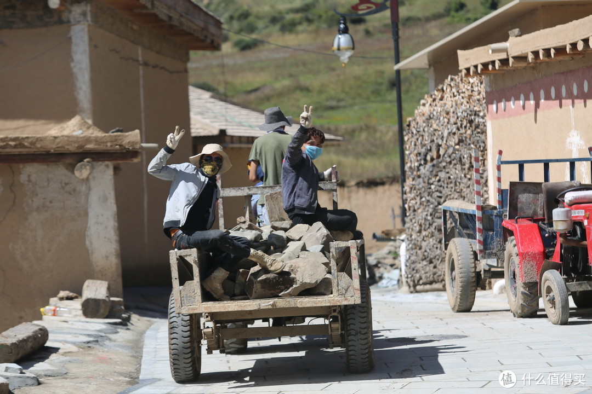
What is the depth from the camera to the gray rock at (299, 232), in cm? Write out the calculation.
Edge pixels: (305, 224), (292, 240)
Physical size across the line of sight: about 19.7 cm
Size in the image = sqrt((305 - 292)^2 + (240 - 224)^2) = 21 px
Focal length: about 1610 px
Distance from the camera = focal length * physical size / size in the image = 1610 * 19.7 / 21 = 1510.3 cm
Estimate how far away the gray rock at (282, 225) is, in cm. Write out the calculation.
Edge pixels: (270, 225), (294, 225)
Physical size across the line of sight: about 22.3 cm
Size in the image = 294 - 270 = 24 px
Distance from the camera = focal length * physical size / size in the image = 1610 * 22.3 / 24 = 1496.0 cm
